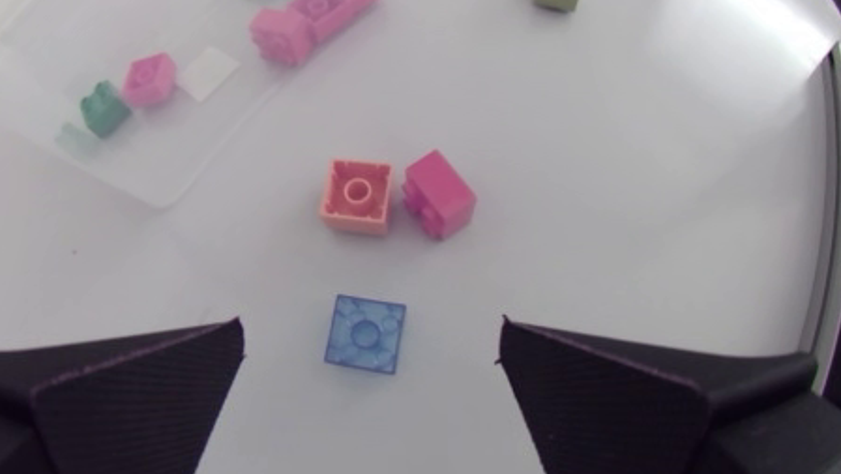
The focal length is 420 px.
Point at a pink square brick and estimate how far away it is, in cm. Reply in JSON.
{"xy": [356, 199], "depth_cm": 21.3}
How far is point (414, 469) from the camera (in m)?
0.176
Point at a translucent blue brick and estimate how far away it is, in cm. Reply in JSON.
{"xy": [369, 319], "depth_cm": 18.7}
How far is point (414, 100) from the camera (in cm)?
24.7
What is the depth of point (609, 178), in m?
0.215
